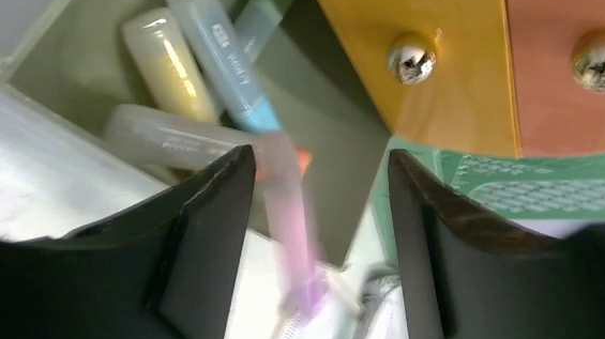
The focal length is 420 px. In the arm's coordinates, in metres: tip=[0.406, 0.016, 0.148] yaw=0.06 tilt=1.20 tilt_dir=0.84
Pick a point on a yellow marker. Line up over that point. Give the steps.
Yellow marker: pixel (171, 66)
Going straight down, the gripper lands at: (177, 133)
Error right in the image ≈ 0.006 m
Error up in the image ≈ 0.028 m
Image right, in the arm's axes = (cos(yaw), sin(yaw)) = (cos(0.06), sin(0.06)) = (0.998, 0.060)
Image up, in the arm's axes = (-sin(yaw), cos(yaw)) = (-0.060, 0.998)
Move = error right · image right + error up · image up = 0.006 · (0.998, 0.060) + 0.028 · (-0.060, 0.998) = (0.004, 0.028) m
Target = tip + move = (0.406, 0.016) + (0.004, 0.028) = (0.410, 0.044) m
Distance to move = √(0.004² + 0.028²) = 0.028 m
Lined up before moving (within 0.02 m)? 0.028 ≥ 0.02, so no
